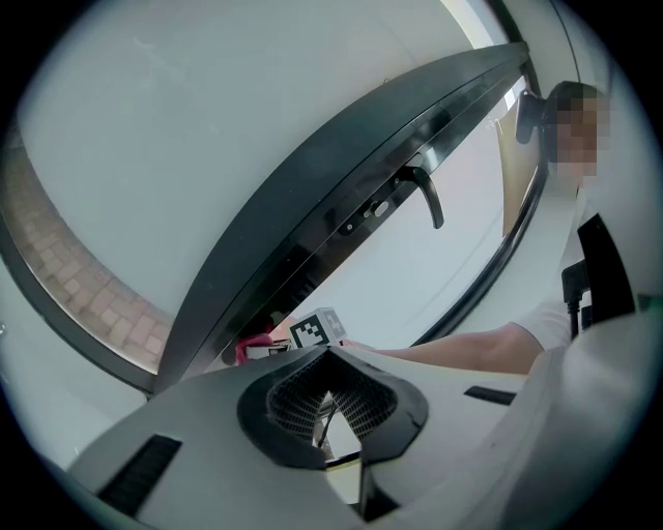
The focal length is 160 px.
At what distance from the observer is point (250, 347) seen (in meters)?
0.267

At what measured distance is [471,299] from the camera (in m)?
0.697

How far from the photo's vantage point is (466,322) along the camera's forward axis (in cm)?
69.9

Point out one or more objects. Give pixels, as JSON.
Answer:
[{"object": "handle", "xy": [427, 196]}]
